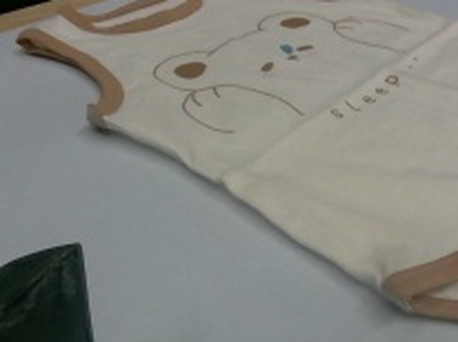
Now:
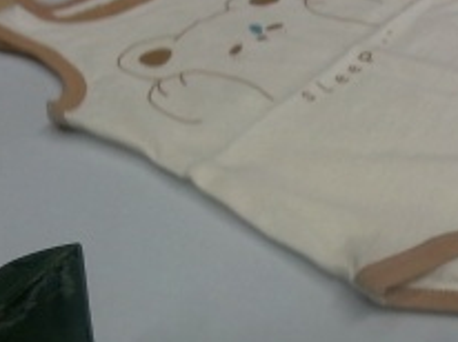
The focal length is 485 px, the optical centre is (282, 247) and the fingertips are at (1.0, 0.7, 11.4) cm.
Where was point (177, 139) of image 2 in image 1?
[210, 146]
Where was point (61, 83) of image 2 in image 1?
[99, 89]
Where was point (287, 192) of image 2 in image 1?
[317, 201]
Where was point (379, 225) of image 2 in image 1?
[405, 237]
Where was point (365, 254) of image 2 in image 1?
[392, 263]
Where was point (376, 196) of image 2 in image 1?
[403, 210]
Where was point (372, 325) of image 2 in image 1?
[396, 331]
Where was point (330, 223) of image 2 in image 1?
[358, 232]
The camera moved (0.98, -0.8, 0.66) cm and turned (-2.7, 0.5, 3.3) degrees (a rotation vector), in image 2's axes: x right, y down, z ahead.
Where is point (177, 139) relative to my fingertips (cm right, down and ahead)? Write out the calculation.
Same point in image 1: (210, 146)
Lens distortion: small
Corrected for the turn = (210, 146) rotated by (2.7, -0.5, -3.3) degrees = (198, 126)
Parallax in x = 198 - 177 = 21 px
Pixels from centre = 198 - 282 = -84 px
Depth = (focal length * move right - pixels from centre * move ahead) / parallax = (485 * 0.98 - (-84) * 0.66) / 21 = (475.3 - (-55.44)) / 21 = 530.74 / 21 = 25.3 cm
Right of the camera = (x - centre x) * depth / focal length = (177 - 282) * 25.3 / 485 = -5.5 cm
Down from the camera = (y - centre y) * depth / focal length = (139 - 247) * 25.3 / 485 = -5.6 cm
Offset = (right, down, depth) - fingertips = (-5.5, -5.6, 25.3) - (1.0, 0.7, 11.4) = (-6.5, -6.3, 13.9) cm
Between the fingers? no
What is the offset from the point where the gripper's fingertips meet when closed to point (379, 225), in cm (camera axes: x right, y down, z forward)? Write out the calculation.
Same point in image 1: (405, 237)
Lens distortion: small
Corrected for the turn = (405, 237) rotated by (2.7, -0.5, -3.3) degrees = (399, 207)
Parallax in x = 399 - 379 = 20 px
Pixels from centre = 399 - 282 = 117 px
Depth = (focal length * move right - pixels from centre * move ahead) / parallax = (485 * 0.98 - 117 * 0.66) / 20 = (475.3 - 77.22) / 20 = 398.08 / 20 = 19.9 cm
Right of the camera = (x - centre x) * depth / focal length = (379 - 282) * 19.9 / 485 = 4.0 cm
Down from the camera = (y - centre y) * depth / focal length = (225 - 247) * 19.9 / 485 = -0.9 cm
Offset = (right, down, depth) - fingertips = (4.0, -0.9, 19.9) - (1.0, 0.7, 11.4) = (3.0, -1.6, 8.5) cm
Between the fingers? no
